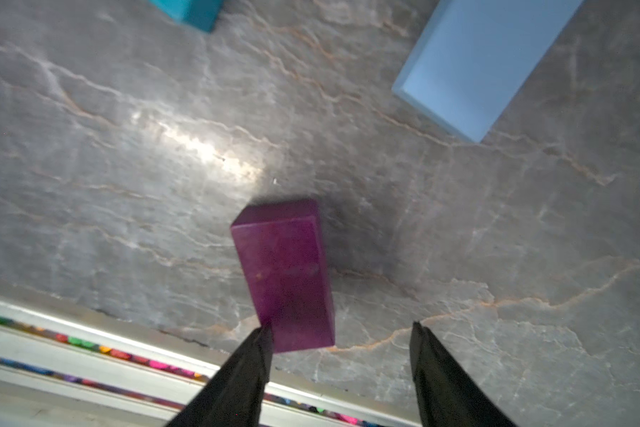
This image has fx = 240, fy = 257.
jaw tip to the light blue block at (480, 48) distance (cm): 10.2
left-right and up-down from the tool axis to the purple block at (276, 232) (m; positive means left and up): 0.021, 0.045
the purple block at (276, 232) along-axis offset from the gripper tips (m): 0.006
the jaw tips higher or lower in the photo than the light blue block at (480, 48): lower
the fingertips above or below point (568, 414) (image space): above
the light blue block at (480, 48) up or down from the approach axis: up
